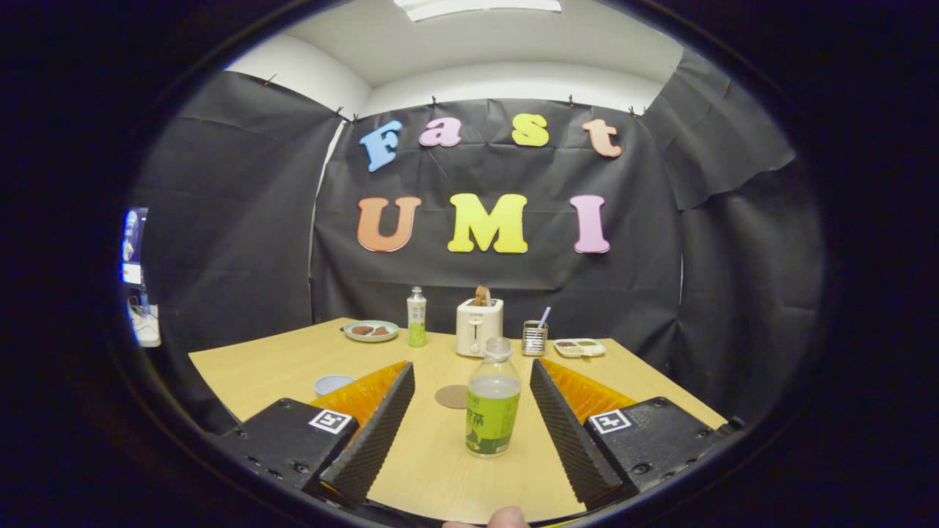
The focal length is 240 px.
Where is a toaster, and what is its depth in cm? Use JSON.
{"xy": [477, 317], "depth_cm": 62.6}
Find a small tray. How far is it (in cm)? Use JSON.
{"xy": [582, 347], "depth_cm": 63.0}
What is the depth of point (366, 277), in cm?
97.8
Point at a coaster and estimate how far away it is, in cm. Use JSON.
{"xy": [451, 394], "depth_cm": 40.3}
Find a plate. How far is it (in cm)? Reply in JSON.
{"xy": [376, 325], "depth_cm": 83.1}
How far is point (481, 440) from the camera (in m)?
0.202
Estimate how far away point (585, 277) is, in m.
0.872
